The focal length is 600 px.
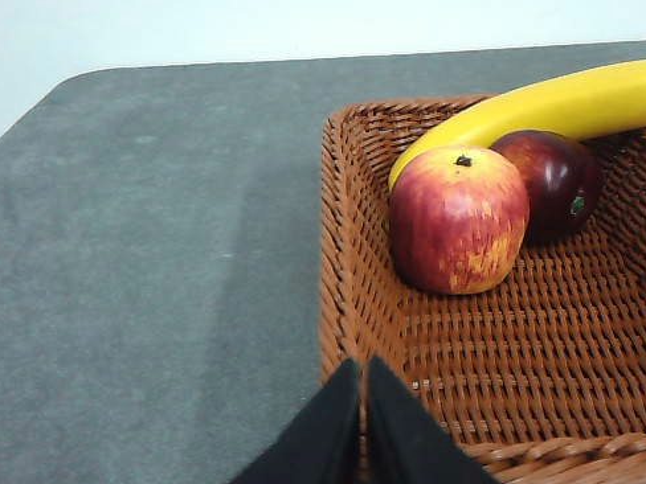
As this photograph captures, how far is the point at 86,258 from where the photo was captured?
37.8 centimetres

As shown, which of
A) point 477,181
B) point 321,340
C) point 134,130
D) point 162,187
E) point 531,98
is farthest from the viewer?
point 134,130

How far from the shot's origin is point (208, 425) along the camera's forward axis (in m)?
0.27

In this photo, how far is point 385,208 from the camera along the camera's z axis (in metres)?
0.37

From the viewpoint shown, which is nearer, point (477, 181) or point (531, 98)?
point (477, 181)

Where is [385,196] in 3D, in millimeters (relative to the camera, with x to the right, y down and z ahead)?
(40, -29, 382)

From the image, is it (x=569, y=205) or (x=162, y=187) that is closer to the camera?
(x=569, y=205)

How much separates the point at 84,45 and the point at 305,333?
522 millimetres

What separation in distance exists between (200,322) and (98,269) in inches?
3.42

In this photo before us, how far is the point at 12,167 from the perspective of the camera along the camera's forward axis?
49.3 centimetres

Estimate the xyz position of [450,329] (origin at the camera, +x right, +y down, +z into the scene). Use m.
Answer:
(0.063, 0.043, 0.292)

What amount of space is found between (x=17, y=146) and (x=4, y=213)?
12.1 cm

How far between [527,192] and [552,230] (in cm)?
3.1

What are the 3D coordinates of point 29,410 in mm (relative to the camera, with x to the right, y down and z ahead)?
(-130, 75, 279)

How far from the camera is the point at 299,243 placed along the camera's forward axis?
1.236ft

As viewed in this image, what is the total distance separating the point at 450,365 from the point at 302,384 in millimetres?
69

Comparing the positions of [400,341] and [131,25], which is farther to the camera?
[131,25]

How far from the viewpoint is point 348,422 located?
0.10m

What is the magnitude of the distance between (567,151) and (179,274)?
23.0 cm

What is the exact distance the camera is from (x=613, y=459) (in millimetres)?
169

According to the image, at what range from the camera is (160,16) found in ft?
2.18

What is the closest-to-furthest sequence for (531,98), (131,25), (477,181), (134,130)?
(477,181), (531,98), (134,130), (131,25)

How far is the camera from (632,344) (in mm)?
276
